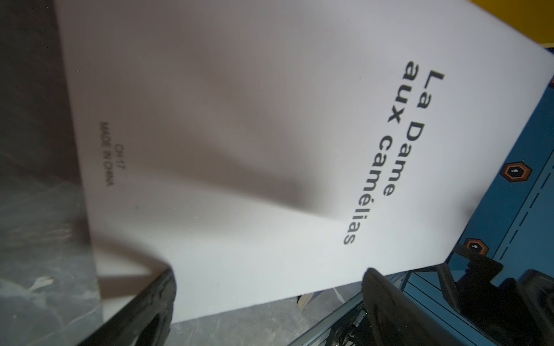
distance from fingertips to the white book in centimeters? 6.7
